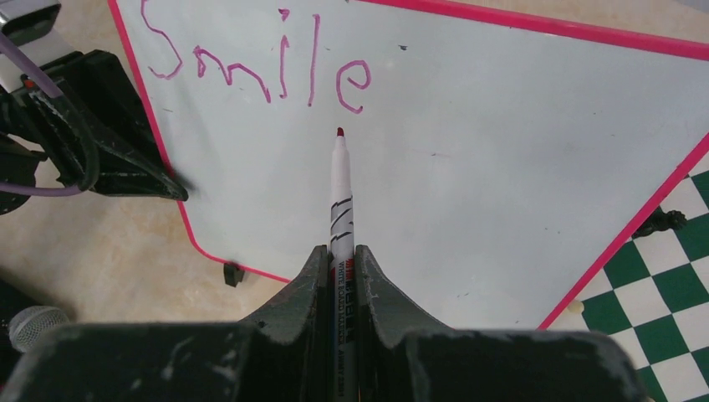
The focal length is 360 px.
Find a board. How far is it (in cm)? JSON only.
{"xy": [522, 121], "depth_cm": 20.1}
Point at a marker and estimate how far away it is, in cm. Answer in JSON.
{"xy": [338, 221], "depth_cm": 13.4}
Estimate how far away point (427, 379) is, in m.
0.031
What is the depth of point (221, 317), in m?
0.404
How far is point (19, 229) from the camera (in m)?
0.458
